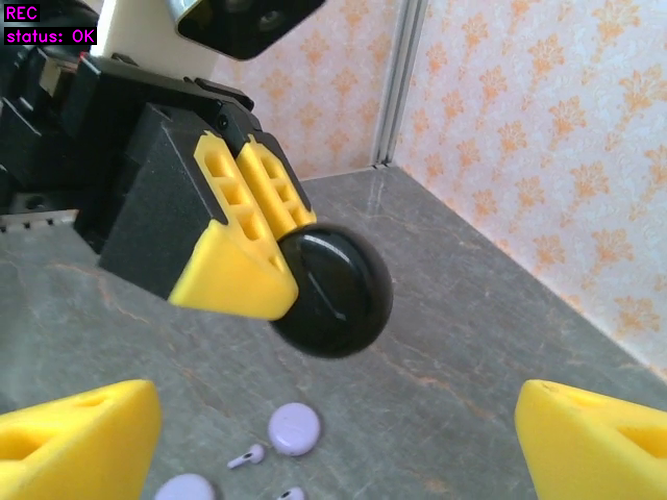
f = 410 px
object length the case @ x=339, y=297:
2 inches
